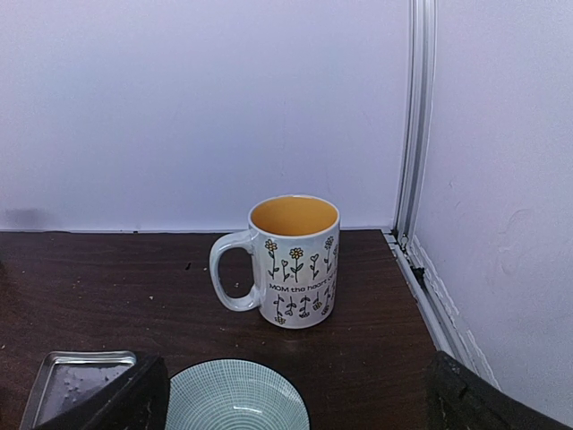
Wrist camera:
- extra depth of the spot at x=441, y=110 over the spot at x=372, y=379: 0.128 meters.
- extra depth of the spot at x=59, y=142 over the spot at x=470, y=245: 0.120 meters.
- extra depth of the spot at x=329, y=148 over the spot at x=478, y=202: 0.156 meters.
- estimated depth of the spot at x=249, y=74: 0.415 meters.
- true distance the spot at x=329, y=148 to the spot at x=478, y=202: 0.239 meters.
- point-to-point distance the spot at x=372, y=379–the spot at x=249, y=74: 0.419 meters.
